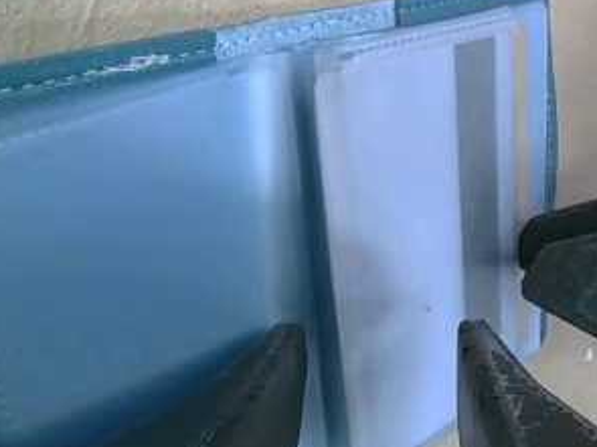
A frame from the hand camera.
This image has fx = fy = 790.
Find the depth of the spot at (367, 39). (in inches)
5.7 in
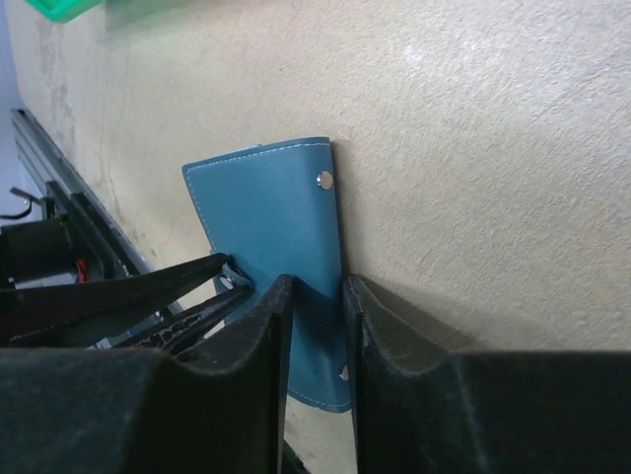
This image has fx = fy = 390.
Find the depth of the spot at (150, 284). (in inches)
5.6 in
